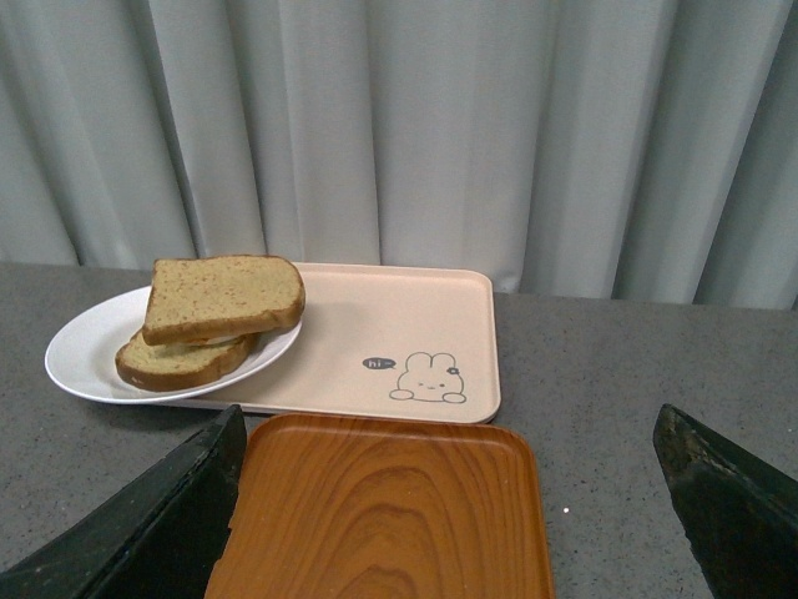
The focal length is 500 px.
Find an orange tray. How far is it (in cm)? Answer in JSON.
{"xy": [355, 506], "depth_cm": 35.3}
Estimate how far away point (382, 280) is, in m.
0.631
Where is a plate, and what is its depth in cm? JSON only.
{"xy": [79, 358], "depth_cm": 45.3}
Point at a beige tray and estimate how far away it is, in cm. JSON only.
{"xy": [397, 342], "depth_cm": 52.5}
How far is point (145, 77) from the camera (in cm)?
54.3
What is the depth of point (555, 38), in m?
0.484
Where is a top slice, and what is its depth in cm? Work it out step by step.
Pixel: (222, 296)
Edges: (149, 302), (303, 292)
Span in pixels = sqrt((303 - 149)^2 + (302 - 292)^2) = 154 px
True span: about 13.7 cm
Distance from the camera = focal length * true span / span in pixels = 500 * 13.7 / 154 = 44.5 cm
